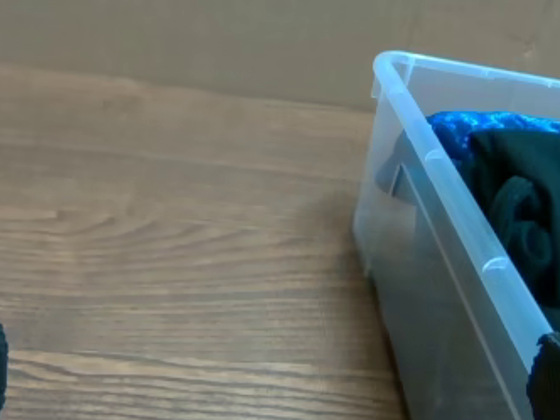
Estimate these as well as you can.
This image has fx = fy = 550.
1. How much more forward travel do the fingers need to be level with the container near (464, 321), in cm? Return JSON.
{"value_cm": 9.9}
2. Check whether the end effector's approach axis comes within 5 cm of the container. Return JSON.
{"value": false}
